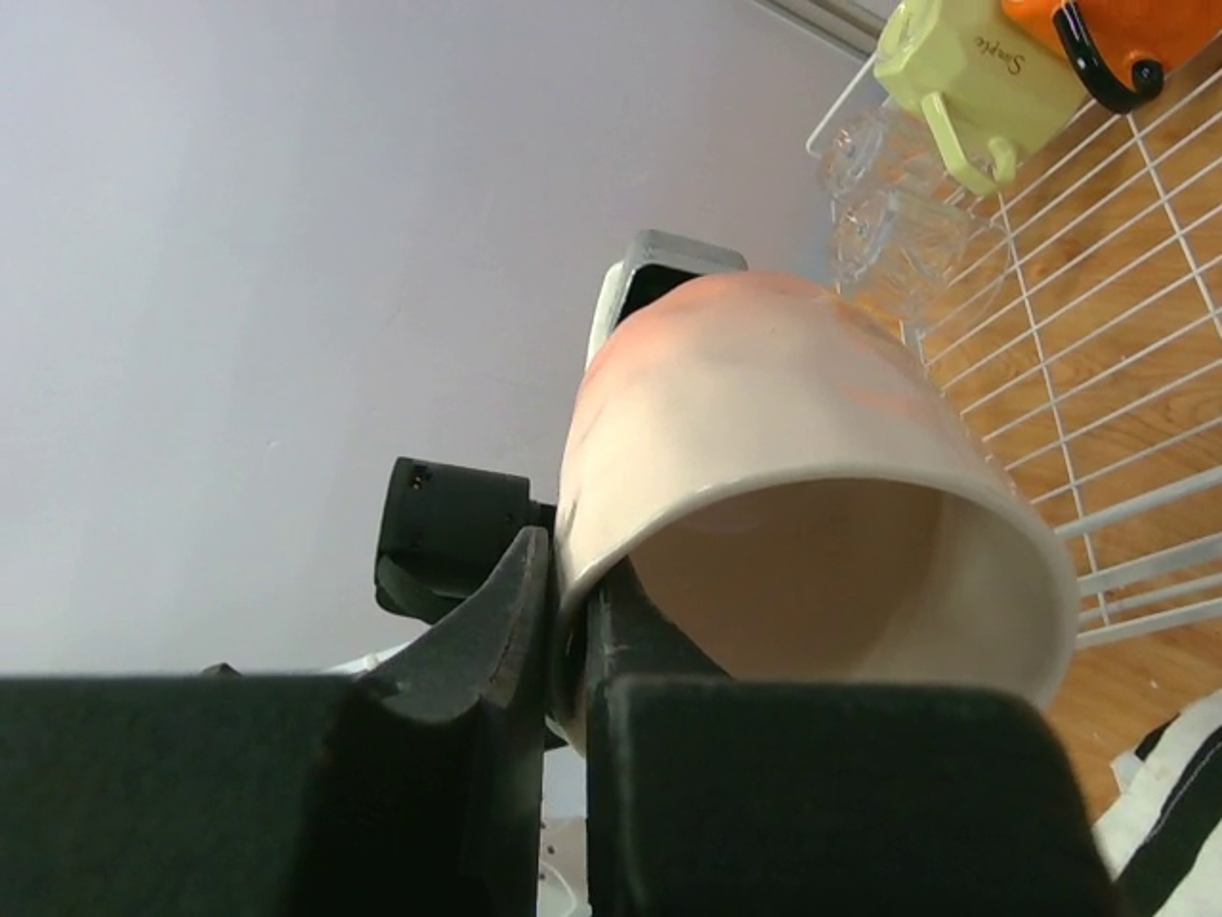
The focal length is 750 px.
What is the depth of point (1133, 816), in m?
0.338
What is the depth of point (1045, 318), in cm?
48.8
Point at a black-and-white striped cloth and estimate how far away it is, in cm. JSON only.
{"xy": [1159, 835], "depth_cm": 32.7}
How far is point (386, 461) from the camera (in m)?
0.756
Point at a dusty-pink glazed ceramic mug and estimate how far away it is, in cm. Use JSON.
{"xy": [808, 511], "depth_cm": 17.3}
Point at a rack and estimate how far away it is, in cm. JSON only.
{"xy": [1083, 377], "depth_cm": 44.6}
